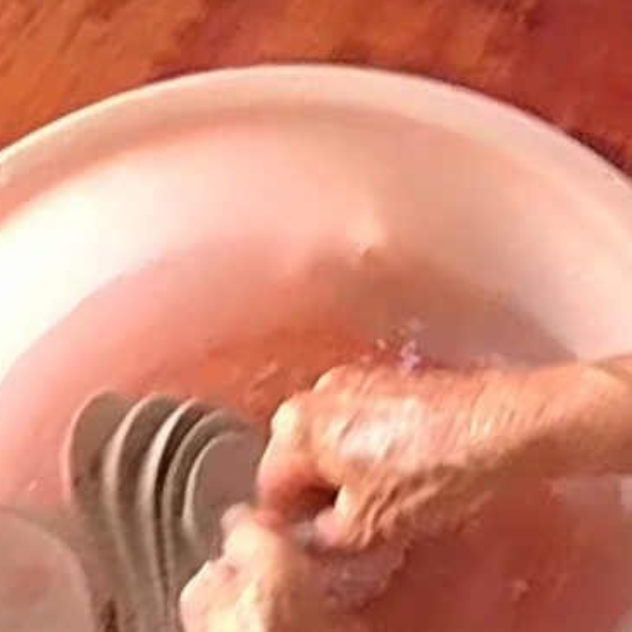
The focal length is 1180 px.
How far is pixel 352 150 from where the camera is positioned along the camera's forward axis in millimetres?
499

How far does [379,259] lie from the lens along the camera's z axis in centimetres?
53.3

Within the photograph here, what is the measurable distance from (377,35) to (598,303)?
10.00 inches

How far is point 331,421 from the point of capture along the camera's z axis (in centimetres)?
41.1

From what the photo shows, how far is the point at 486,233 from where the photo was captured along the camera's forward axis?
1.628 feet

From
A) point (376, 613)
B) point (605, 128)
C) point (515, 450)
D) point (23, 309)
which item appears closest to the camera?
point (515, 450)

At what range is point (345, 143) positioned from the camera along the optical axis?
0.497 metres

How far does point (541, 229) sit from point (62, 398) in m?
0.222

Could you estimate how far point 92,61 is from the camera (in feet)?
2.150

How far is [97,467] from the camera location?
49.0cm

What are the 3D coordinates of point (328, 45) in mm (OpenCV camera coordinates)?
(7, -147, 657)

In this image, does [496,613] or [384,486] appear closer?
[384,486]

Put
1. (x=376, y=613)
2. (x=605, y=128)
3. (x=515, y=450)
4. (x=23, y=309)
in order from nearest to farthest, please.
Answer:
(x=515, y=450) → (x=376, y=613) → (x=23, y=309) → (x=605, y=128)

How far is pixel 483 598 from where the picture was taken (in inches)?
17.94

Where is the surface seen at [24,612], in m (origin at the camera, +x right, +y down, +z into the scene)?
(-0.110, 0.113, 0.452)

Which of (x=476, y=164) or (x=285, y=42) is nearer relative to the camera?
(x=476, y=164)

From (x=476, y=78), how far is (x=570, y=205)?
0.185 m

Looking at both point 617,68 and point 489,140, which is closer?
point 489,140

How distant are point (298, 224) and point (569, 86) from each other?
179 mm

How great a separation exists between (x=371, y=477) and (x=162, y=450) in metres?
0.113

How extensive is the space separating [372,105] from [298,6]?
208mm

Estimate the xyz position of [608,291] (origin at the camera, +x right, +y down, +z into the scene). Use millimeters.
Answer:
(115, -9, 458)

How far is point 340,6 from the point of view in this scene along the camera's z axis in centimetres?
66.9
